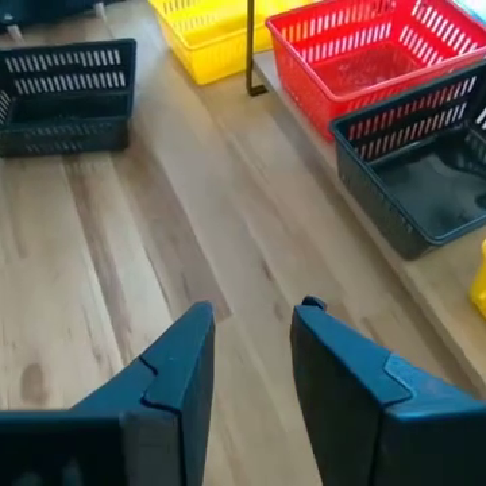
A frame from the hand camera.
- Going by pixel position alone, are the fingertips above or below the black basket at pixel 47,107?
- Below
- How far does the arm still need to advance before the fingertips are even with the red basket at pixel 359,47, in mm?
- Approx. 378 mm
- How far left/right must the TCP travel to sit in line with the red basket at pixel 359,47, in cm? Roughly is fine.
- Right: 13 cm
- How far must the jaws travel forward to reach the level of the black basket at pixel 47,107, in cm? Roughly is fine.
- Approx. 39 cm
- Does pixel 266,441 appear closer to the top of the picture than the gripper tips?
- No
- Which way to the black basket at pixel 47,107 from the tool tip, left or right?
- Left
